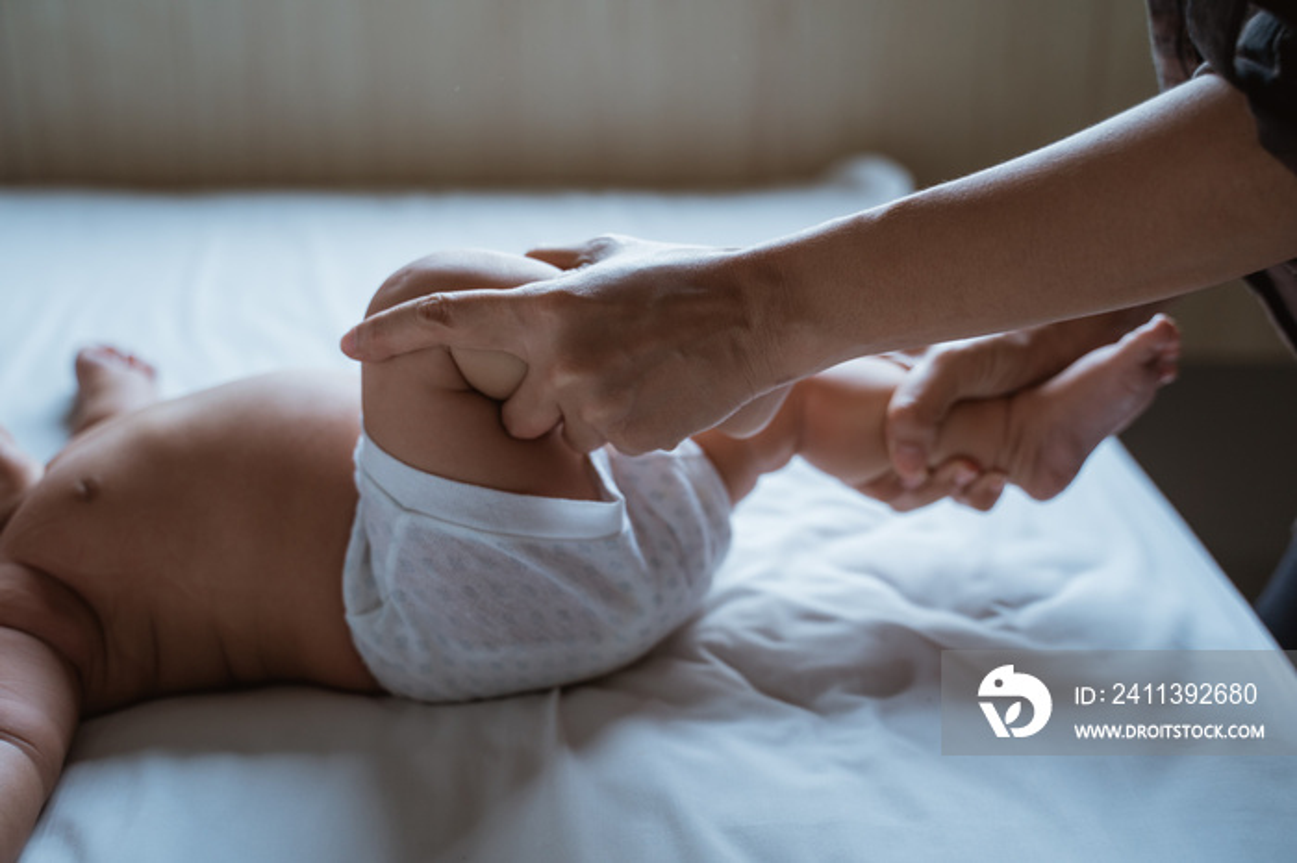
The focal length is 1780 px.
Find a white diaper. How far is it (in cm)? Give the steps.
Position in the image: (525, 575)
Endpoints: (347, 604), (729, 537)
Apparent size = sqrt((729 - 347)^2 + (604 - 537)^2) = 388 px
True size ≈ 15.5 cm
Depth = focal length * true size / apparent size = 1780 * 15.5 / 388 = 71.1 cm
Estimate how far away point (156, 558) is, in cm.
73.3
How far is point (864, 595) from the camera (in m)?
0.791
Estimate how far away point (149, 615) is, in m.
0.732
